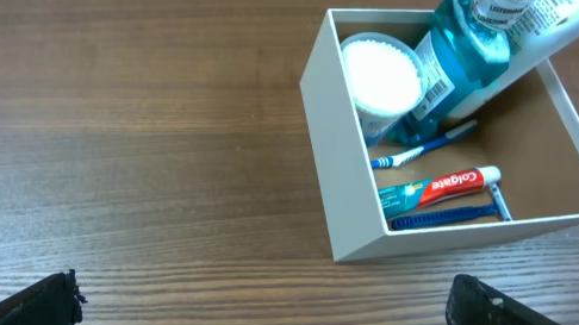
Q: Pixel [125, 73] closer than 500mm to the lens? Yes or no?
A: yes
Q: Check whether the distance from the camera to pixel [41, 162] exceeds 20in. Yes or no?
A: no
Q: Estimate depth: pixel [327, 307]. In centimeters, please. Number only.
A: 31.6
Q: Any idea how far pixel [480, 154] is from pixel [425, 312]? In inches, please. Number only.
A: 6.8
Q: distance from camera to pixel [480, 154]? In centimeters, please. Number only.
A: 40.7
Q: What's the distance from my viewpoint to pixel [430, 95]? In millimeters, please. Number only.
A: 330
